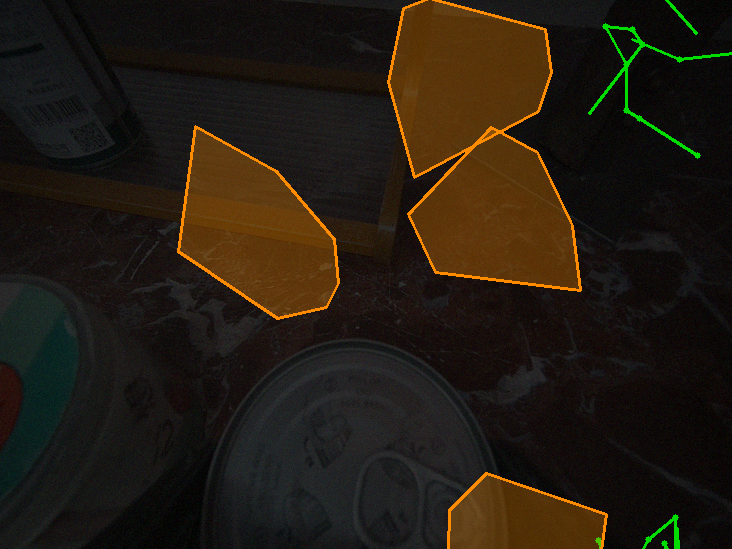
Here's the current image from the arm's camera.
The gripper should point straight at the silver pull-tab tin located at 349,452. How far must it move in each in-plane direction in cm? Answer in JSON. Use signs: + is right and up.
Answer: {"right_cm": -0.1, "up_cm": 1.0}
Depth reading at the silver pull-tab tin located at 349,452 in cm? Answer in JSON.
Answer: {"estimate_cm": 8.5}
